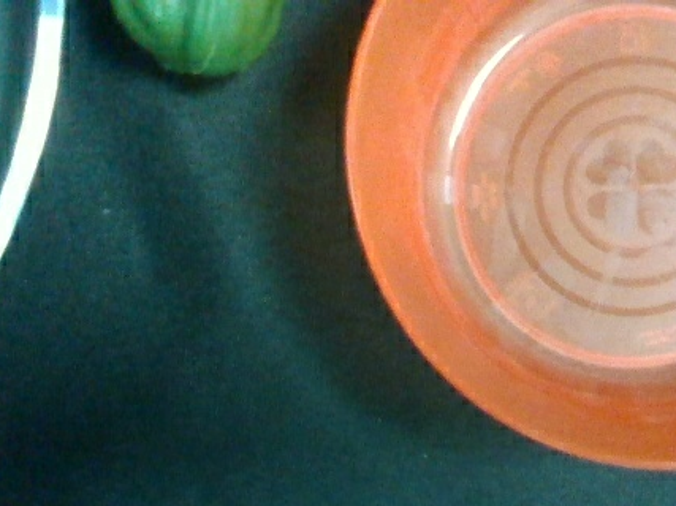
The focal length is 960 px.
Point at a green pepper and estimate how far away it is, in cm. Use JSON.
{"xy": [211, 38], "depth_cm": 19.5}
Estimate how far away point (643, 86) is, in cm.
22.1
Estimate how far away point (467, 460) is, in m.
0.224
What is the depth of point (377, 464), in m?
0.225
